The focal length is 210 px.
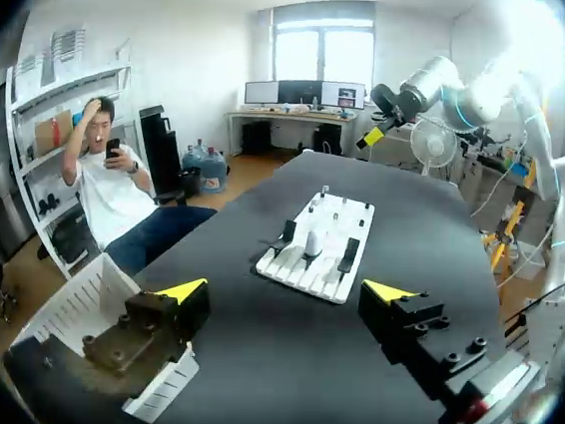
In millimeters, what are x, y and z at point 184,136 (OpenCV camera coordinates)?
(-1235, -944, 2309)

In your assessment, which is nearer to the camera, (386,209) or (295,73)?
(386,209)

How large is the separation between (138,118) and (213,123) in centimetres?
141.1

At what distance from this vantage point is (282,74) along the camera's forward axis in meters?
2.826

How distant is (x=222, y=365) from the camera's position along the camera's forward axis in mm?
202

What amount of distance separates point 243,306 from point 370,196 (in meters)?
0.451

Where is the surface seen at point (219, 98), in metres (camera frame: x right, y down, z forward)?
(-0.893, -1.592, 2.548)

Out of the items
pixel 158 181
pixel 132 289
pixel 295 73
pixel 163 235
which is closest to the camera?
pixel 132 289

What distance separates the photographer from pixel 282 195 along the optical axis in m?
0.566

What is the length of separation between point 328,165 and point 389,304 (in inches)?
28.62

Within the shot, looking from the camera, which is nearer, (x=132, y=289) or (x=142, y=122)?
(x=132, y=289)

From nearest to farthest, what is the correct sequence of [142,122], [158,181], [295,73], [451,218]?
[451,218]
[142,122]
[158,181]
[295,73]

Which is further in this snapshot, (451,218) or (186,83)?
(186,83)

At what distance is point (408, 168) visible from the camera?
218.5 centimetres

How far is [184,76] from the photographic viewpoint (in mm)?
1954

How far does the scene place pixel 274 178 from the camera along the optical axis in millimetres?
661

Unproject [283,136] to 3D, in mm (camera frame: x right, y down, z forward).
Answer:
(23, -1179, 3124)

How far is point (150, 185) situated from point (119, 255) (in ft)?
1.779

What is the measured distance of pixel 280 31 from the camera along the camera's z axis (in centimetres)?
244.3

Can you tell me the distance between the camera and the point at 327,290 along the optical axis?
296mm

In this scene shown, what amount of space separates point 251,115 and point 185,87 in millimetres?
954

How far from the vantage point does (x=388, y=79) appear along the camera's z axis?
6.863 ft

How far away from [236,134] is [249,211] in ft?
9.558
